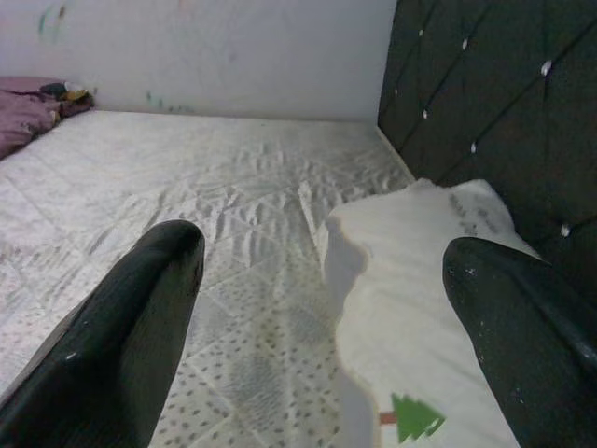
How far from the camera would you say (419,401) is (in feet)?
1.133

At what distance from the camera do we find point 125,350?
0.060 meters

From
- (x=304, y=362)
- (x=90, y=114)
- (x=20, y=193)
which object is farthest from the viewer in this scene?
(x=90, y=114)

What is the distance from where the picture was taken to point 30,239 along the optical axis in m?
0.721

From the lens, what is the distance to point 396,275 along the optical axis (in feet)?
1.529

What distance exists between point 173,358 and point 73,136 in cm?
129.5

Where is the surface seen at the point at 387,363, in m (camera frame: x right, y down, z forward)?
(0.089, 0.143, 0.387)

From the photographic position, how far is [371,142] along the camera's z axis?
1.260 meters

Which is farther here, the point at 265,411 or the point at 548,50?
the point at 548,50

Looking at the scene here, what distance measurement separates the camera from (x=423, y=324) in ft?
1.306

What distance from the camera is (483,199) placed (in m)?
0.645

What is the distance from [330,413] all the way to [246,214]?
48.0 cm

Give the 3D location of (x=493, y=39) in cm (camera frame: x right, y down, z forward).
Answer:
(36.3, -34.5, 70.7)

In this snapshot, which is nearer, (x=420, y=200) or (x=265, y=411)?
(x=265, y=411)

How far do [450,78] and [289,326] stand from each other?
666mm

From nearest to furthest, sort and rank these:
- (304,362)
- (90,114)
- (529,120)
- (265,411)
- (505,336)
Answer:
(505,336) < (265,411) < (304,362) < (529,120) < (90,114)

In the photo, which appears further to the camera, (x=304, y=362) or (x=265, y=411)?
(x=304, y=362)

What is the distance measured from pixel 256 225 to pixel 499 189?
475mm

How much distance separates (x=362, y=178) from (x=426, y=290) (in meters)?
0.634

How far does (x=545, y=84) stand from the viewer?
57.9 cm

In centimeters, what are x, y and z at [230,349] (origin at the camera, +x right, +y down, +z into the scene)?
(-9.9, 17.8, 53.9)

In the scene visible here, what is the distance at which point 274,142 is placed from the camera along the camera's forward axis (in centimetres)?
121.8

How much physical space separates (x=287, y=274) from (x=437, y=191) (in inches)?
11.86
